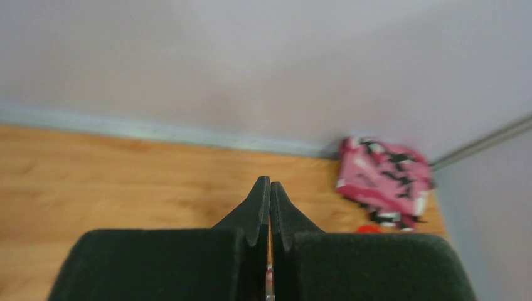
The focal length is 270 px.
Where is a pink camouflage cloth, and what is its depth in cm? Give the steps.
Location: (384, 179)
Edges: (373, 220), (393, 144)
Size in pixels = √((393 - 373)² + (220 - 144)²) = 79 px
True size ≈ 21.5 cm
Depth = focal length × true size / size in pixels = 270 × 21.5 / 79 = 73.5 cm
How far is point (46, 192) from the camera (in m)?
0.474
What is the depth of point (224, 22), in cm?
37.9
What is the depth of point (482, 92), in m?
0.555
